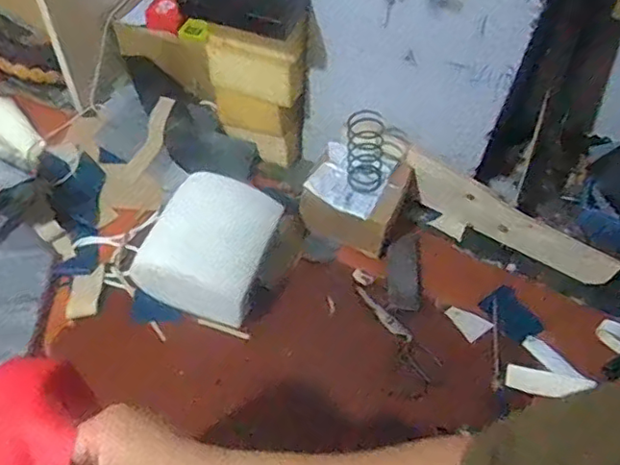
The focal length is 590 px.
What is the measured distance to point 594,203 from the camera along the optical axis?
105.0 cm

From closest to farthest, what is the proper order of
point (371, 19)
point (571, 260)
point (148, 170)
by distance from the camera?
point (371, 19) → point (571, 260) → point (148, 170)

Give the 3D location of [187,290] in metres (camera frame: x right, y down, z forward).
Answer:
(-0.180, 0.086, 0.879)

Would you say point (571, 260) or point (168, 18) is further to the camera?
point (168, 18)

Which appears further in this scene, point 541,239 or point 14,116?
point 14,116

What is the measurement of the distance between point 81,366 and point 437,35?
2.335ft

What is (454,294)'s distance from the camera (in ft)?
3.296

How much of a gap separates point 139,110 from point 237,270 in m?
0.457

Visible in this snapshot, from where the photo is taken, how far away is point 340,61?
0.948 m

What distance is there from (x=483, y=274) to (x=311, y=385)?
362mm

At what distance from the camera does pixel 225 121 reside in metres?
1.087

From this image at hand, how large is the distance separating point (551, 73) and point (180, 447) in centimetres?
90.9

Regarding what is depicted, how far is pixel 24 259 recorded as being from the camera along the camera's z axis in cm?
95.3

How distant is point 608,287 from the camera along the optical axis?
0.982m

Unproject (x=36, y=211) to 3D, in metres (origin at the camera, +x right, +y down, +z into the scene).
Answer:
(-0.469, -0.035, 1.028)

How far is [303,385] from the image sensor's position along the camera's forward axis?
0.890 m

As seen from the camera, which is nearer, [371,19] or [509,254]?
[371,19]

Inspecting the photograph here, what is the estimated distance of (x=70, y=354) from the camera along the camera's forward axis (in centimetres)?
89.7

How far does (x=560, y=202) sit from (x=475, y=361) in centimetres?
36.1

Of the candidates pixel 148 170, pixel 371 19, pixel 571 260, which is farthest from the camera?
pixel 148 170

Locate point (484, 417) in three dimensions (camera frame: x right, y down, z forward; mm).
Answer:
(260, 275, 872)

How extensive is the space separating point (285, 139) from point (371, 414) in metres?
0.497

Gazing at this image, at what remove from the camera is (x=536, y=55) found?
1005 millimetres
